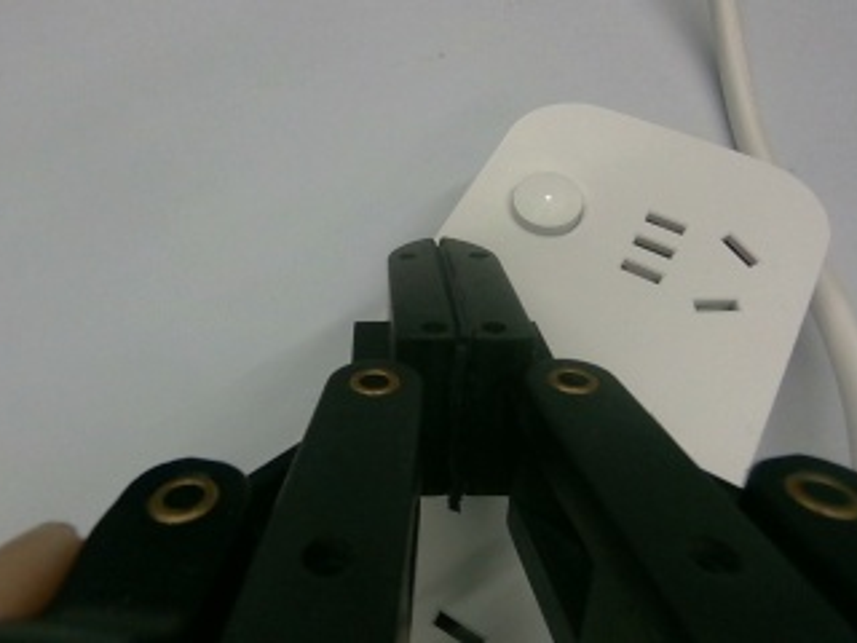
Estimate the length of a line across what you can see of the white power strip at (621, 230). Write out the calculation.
Physical size ≈ 7.1 cm
Edges: (502, 143), (790, 353)
Apparent size = √((790 − 502)² + (353 − 143)²) = 356 px
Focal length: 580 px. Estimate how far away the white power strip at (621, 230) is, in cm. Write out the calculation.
Depth = focal length × physical size / apparent size = 580 × 7.1 / 356 = 11.6 cm
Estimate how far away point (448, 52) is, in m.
0.193
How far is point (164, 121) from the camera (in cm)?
19.1
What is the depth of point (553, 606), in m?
0.071
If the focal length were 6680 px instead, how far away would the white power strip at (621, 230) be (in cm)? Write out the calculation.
Depth = focal length × physical size / apparent size = 6680 × 7.1 / 356 = 133.2 cm
